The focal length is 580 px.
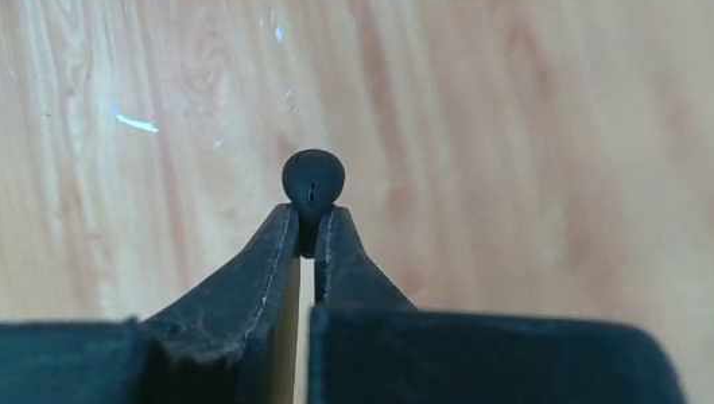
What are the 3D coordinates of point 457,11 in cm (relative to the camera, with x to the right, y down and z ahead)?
(6.3, -12.1, 36.0)

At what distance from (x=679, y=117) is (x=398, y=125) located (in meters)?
0.174

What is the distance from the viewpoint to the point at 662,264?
0.363 meters

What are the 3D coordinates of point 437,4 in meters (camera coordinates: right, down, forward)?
(0.050, -0.125, 0.360)

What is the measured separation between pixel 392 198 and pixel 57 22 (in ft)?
0.794

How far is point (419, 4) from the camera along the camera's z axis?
1.179 ft

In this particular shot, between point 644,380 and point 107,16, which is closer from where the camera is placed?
point 644,380

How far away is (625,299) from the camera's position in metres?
0.362

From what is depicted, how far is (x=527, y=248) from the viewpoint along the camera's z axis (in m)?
0.361

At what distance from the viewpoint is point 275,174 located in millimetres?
356

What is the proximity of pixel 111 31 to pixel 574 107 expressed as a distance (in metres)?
0.296

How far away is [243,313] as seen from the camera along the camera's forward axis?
0.083 meters

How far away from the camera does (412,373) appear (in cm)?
3.3

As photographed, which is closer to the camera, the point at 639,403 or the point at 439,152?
the point at 639,403

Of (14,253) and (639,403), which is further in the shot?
(14,253)

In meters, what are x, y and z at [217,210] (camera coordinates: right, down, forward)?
(-0.086, 0.005, 0.355)

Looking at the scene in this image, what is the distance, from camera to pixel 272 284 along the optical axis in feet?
0.313

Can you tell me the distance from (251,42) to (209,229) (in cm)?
12.0

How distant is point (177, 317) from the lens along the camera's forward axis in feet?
0.264

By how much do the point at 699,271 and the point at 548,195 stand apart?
101 mm
